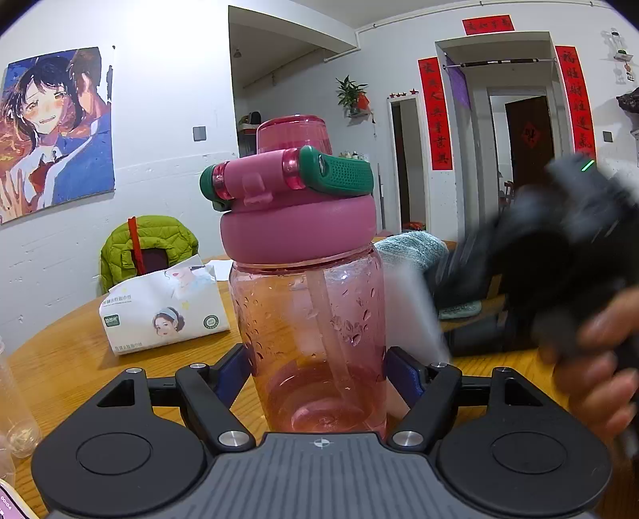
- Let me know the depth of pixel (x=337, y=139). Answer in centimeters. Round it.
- The depth is 307cm.
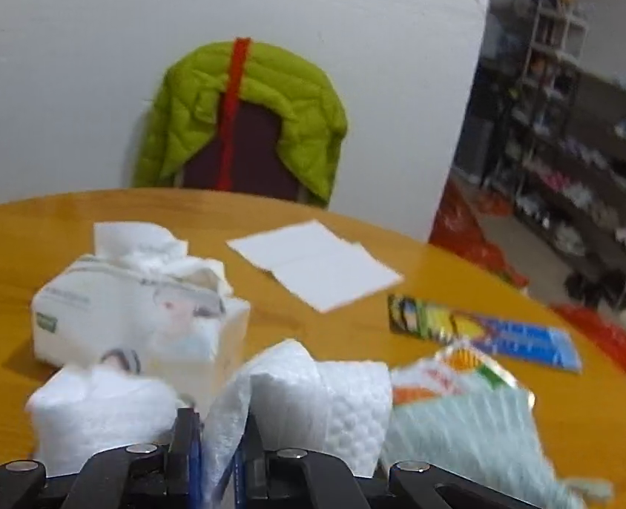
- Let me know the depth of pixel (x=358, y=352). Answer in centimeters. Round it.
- The depth is 54cm.
